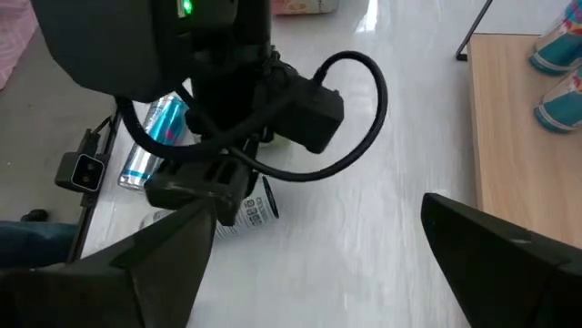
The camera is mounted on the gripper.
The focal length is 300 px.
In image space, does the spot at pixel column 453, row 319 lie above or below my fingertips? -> below
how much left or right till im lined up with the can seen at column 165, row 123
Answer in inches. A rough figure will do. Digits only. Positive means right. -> -7
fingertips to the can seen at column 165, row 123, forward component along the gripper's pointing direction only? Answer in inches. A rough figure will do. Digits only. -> 12
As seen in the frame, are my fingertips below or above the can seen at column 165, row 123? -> below
